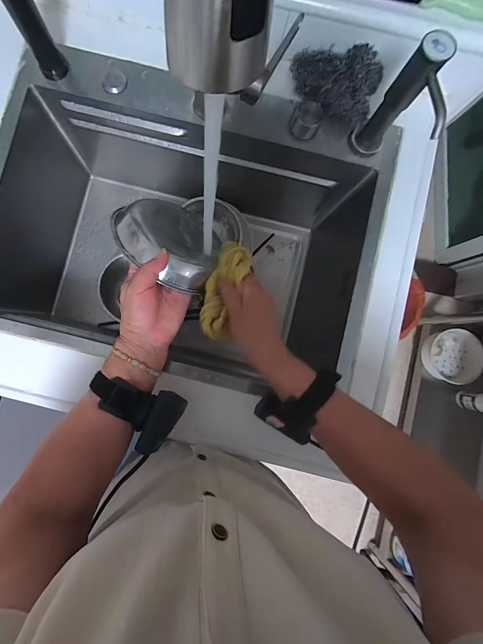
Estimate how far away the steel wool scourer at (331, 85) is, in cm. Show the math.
Endpoints: (289, 72), (383, 72)
True span ≈ 13.2 cm
Apparent span = 383 - 289 = 94 px
Focal length ≈ 270 px
Depth = focal length * true span / apparent span = 270 * 13.2 / 94 = 37.9 cm
